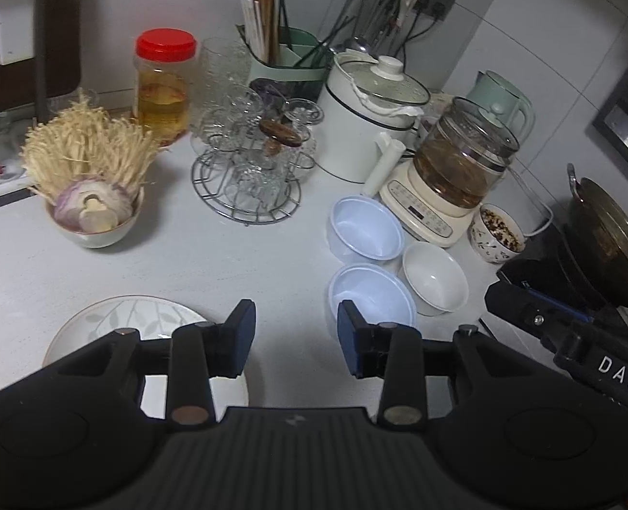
> What is the depth value of the spot at pixel (448, 269) (m)?
approximately 0.538 meters
> Does the camera see the spot at pixel (84, 176) from a shorter distance than the spot at pixel (358, 232)?
yep
> By what amount is the spot at pixel (455, 124) deeper than the spot at pixel (105, 321) (m)?
approximately 0.239 meters
> Could you tell me how far apart the spot at pixel (455, 124) and the spot at pixel (92, 258) really are (m)?
approximately 0.566 meters
> Which is nearer in depth, the spot at pixel (49, 418) or the spot at pixel (92, 258)?
the spot at pixel (49, 418)
> How far off is the spot at pixel (84, 176) from the spot at pixel (49, 418) (m)?
approximately 0.347 meters
